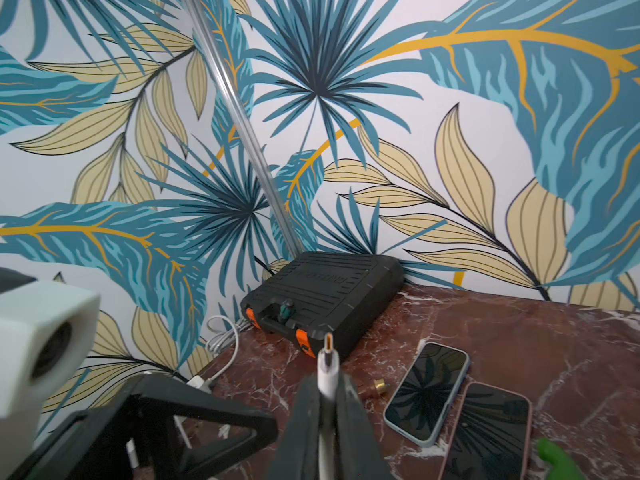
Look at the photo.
Estimate how far from the lens the pale blue case at (426, 393) is. (in centimeters) Tell me briefly.
Answer:
39.2 cm, roughly.
Work out how far the spot at (253, 334) is from the camera's viewpoint. (in centimeters) Tell me briefly.
Answer:
The spot at (253, 334) sits about 73.0 cm away.
Using depth, how far is the pale blue case at (426, 393) from the spot at (578, 403)? (in centimeters) Tell me briefly.
Answer:
approx 17.3 cm
How much farther from the viewer is the spot at (189, 296) than the spot at (505, 289)? (in centimeters) Tell me briefly.
Answer:
It's 20.7 cm deeper.
If I'm looking through this camera, how far away is the spot at (578, 403)? (in centimeters) Tell me briefly.
Answer:
The depth is 31.8 cm.
Need to know the nearer one: the spot at (546, 399) or the spot at (422, 38). Tell me briefly.
Answer:
Closer: the spot at (546, 399)
